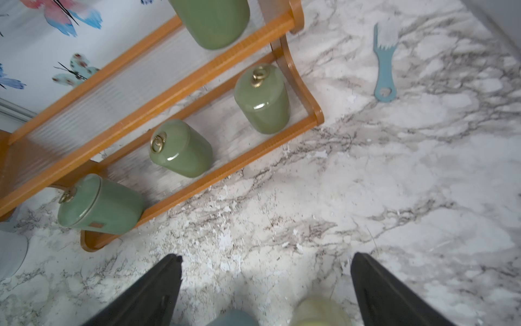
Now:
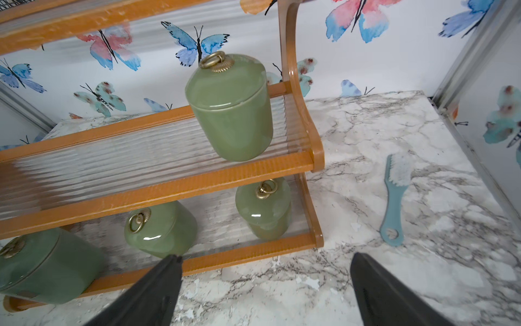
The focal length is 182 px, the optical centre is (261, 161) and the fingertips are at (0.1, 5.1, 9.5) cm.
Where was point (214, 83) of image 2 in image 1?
out of view
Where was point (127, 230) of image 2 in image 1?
[151, 152]
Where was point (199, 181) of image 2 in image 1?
[195, 75]
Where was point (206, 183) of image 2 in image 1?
[202, 73]
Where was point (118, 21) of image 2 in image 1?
out of view
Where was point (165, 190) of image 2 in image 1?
[169, 93]
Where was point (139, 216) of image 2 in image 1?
[157, 139]
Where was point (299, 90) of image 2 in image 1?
out of view
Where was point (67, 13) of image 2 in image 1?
out of view
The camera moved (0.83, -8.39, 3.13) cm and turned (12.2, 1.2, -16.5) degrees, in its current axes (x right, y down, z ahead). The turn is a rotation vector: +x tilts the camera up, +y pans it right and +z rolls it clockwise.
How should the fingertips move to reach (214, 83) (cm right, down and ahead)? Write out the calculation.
Same point in image 1: out of view, so can't triangulate
Depth: about 14.7 cm
Right of the camera: about -3.8 cm
Down from the camera: about -5.9 cm
From the fingertips = (right, down, depth) - fingertips = (-3.8, -5.9, 14.7) - (0.1, 5.1, 9.5) = (-3.9, -11.0, 5.2) cm
Between the fingers? no
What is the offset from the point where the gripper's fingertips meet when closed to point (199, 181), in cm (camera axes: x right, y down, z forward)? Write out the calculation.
Same point in image 1: (195, 75)
Lens distortion: small, but non-square pixels can throw off triangulation
Depth: about 19.2 cm
Right of the camera: about -6.6 cm
Down from the camera: about 1.9 cm
From the fingertips = (right, down, depth) - fingertips = (-6.6, 1.9, 19.2) - (0.1, 5.1, 9.5) = (-6.7, -3.2, 9.7) cm
Between the fingers? no
